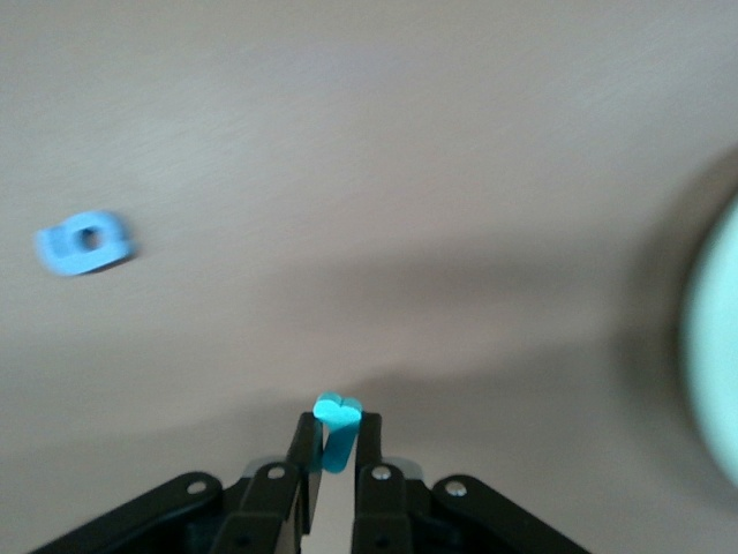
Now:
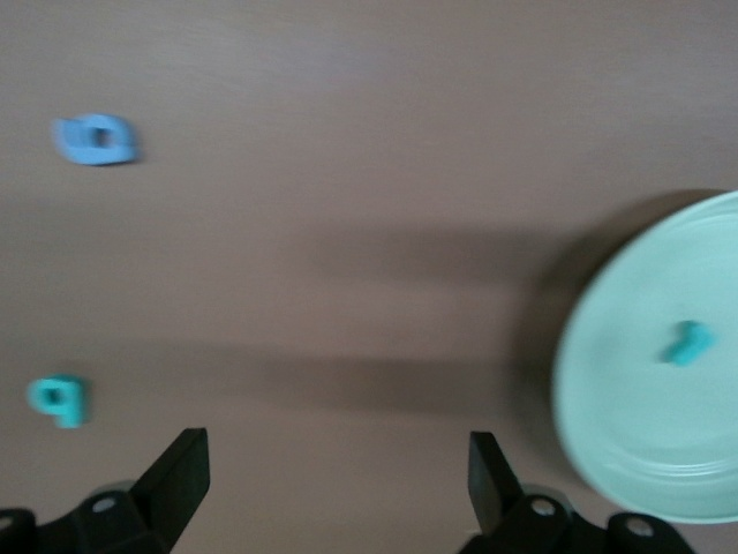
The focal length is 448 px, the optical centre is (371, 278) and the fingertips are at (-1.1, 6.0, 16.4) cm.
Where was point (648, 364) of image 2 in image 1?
out of view
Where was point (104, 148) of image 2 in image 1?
[94, 250]
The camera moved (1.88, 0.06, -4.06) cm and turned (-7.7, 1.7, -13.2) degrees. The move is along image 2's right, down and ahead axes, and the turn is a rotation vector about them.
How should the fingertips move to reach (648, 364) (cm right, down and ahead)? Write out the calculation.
Match in image 1: out of view, so can't triangulate
Estimated depth ≈ 25.8 cm
Right of the camera ≈ 16.1 cm
Down from the camera ≈ 5.0 cm
Offset = (right, down, depth) - fingertips = (16.1, 5.0, 25.8) - (-1.1, 6.0, 16.4) = (17.2, -1.0, 9.4) cm
If I closed now, would that point be between the fingertips? no
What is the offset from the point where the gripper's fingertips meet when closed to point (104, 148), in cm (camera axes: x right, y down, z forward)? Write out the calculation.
Match in image 1: (94, 250)
Lens distortion: small
Corrected for the turn = (94, 250) rotated by (7.7, -1.7, 13.2) degrees = (89, 120)
Disparity in y = 120 - 148 = -28 px
Pixels from centre = 120 - 278 = -158 px
Depth = (focal length · move down - pixels from centre · move ahead) / disparity = (448 · 0.06 - (-158) · (-4.06)) / (-28) = (26.88 - 641.48) / (-28) = -614.6 / (-28) = 21.9 cm
Right of the camera ≈ -13.3 cm
Down from the camera ≈ -6.5 cm
Offset = (right, down, depth) - fingertips = (-13.3, -6.5, 21.9) - (-1.1, 6.0, 16.4) = (-12.2, -12.5, 5.5) cm
If I closed now, would that point be between the fingertips? no
